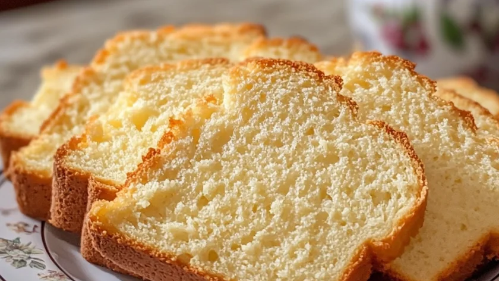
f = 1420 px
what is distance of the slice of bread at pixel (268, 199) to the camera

about 53.5 cm

